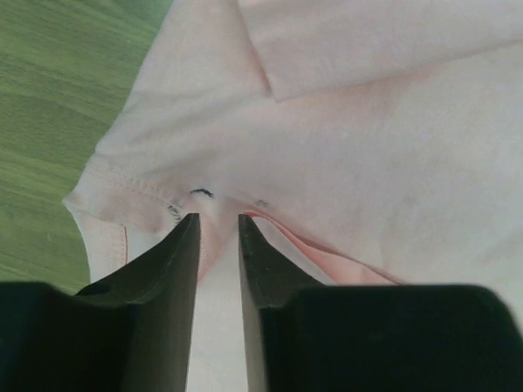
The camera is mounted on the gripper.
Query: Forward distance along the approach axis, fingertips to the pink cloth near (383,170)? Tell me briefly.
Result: Approx. 2.6 cm.
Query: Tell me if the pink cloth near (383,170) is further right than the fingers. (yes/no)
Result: Yes.
